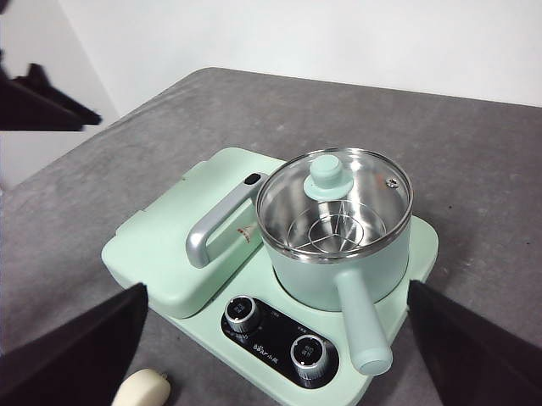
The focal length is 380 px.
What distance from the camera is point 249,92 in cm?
92.3

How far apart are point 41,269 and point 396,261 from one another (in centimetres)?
54.6

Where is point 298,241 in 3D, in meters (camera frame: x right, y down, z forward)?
(0.029, 0.040, 0.401)

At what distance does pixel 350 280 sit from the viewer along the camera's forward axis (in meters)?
0.34

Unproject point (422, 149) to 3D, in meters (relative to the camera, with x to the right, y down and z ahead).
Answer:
(0.251, -0.088, 0.630)

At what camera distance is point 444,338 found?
9.8cm

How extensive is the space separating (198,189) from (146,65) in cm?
92.1

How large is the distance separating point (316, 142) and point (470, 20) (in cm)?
31.9

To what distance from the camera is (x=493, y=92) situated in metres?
0.68

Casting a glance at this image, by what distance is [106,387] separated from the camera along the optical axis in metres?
0.10

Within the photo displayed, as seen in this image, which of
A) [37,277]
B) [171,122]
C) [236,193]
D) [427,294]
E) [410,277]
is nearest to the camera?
[427,294]

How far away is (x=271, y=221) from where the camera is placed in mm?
405

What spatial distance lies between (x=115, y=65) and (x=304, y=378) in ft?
4.52

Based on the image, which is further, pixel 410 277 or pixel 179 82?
pixel 179 82

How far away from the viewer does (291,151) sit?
70.8cm

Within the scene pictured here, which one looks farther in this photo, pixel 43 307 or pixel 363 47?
pixel 363 47

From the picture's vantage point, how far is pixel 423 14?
668 mm
